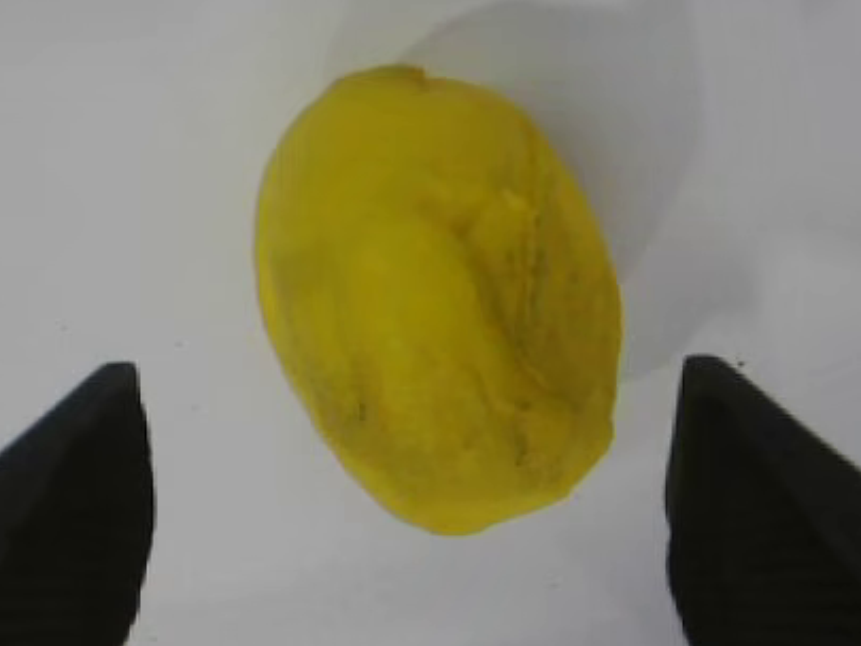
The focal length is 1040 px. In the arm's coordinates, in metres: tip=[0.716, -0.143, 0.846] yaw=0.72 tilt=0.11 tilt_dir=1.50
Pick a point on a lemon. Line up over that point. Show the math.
Lemon: at (439, 298)
Spot straight below the gripper: (390, 337)
Offset right in the picture ≈ 0.007 m
Offset up in the picture ≈ 0.005 m
Picture right, in the arm's axes = (cos(yaw), sin(yaw)) = (cos(0.72), sin(0.72)) = (0.752, 0.659)
Picture up, in the arm's axes = (-sin(yaw), cos(yaw)) = (-0.659, 0.752)
Move = offset right × picture right + offset up × picture up = 0.007 × (0.752, 0.659) + 0.005 × (-0.659, 0.752) = (0.002, 0.008) m
Target = tip + move = (0.716, -0.143) + (0.002, 0.008) = (0.718, -0.135) m
Length of the move = √(0.002² + 0.008²) = 0.008 m
Lined up to begin with (within 0.02 m)? 0.008 < 0.02, so yes
